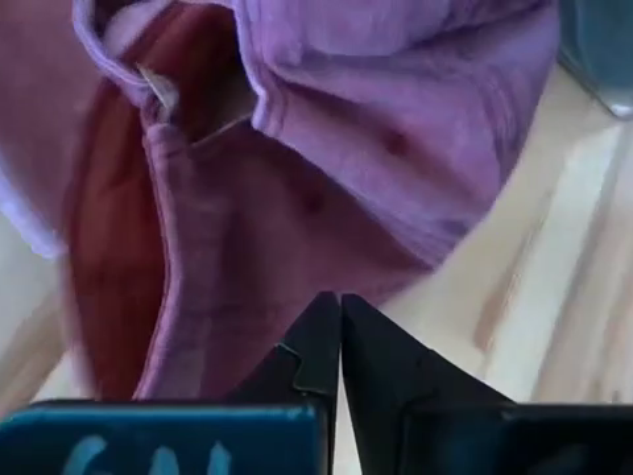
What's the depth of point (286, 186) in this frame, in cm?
17 centimeters
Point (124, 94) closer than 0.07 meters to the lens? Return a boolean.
false
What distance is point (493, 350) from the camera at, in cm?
23 centimeters
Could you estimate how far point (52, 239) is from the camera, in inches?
5 inches
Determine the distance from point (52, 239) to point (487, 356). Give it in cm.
21 centimeters
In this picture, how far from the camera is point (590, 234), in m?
0.27 meters
